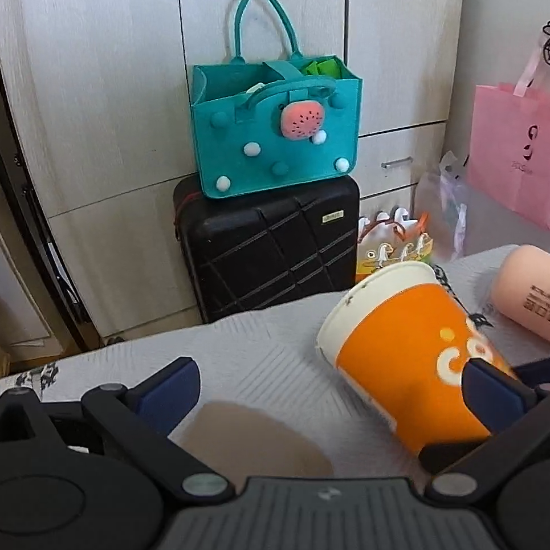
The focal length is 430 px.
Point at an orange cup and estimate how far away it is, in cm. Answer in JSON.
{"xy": [399, 338], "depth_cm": 20.9}
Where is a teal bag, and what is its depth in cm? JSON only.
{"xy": [269, 125], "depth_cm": 65.3}
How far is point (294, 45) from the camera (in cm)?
74.3
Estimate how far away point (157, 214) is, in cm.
85.8
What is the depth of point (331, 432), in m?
0.24
